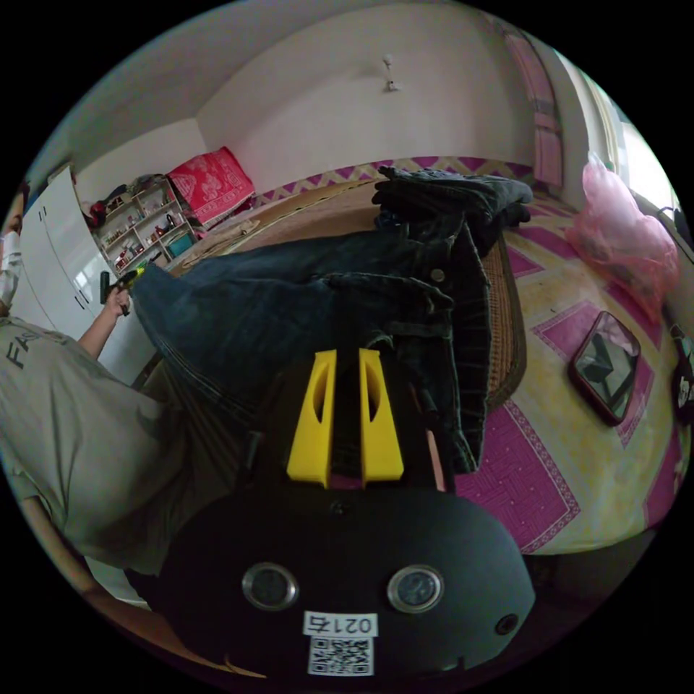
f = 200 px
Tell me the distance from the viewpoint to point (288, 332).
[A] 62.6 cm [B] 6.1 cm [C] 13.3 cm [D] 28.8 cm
D
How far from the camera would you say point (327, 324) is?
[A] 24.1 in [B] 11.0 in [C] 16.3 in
B
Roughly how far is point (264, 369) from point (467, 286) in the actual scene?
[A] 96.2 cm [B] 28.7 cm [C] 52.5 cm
B
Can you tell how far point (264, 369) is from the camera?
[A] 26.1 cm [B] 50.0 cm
A
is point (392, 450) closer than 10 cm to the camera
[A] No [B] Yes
B
